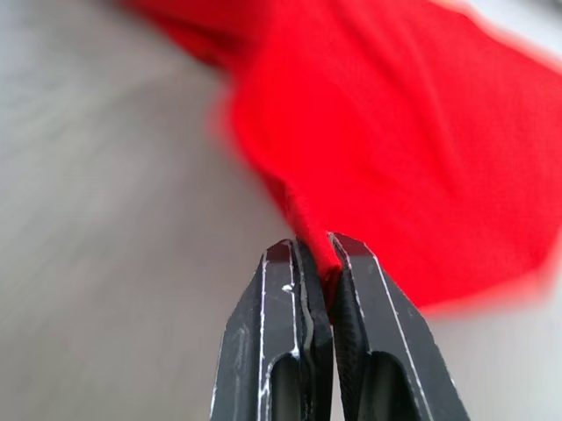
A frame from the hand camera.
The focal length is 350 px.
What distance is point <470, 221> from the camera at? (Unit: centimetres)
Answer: about 16.3 cm
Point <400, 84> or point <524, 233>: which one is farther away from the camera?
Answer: point <400, 84>
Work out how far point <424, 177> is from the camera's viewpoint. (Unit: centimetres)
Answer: about 17.1 cm
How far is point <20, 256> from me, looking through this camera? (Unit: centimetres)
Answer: about 13.4 cm
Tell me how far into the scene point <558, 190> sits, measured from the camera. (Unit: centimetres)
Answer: about 17.9 cm
